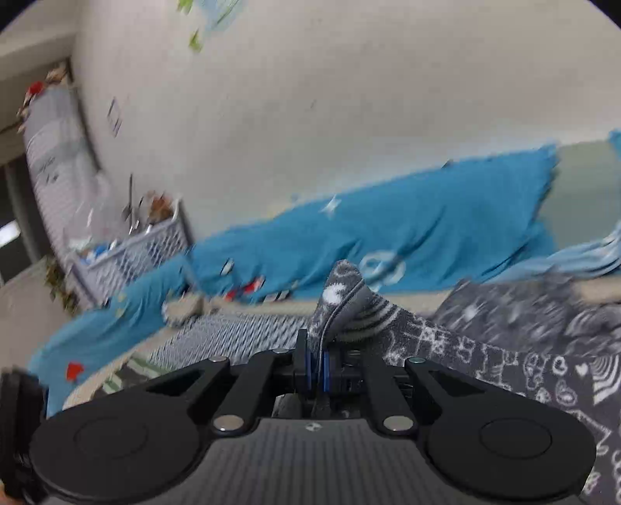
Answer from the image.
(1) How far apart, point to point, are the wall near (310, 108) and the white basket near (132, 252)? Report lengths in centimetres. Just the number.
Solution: 64.2
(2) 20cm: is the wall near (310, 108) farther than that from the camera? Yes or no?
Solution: yes
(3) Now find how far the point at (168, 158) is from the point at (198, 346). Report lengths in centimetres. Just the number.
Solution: 62.9
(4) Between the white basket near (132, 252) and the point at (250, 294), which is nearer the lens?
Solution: point at (250, 294)
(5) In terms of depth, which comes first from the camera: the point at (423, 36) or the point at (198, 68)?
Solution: point at (423, 36)
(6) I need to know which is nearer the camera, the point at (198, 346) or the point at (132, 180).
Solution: point at (198, 346)
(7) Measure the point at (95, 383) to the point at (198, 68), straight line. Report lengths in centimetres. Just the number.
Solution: 82.3
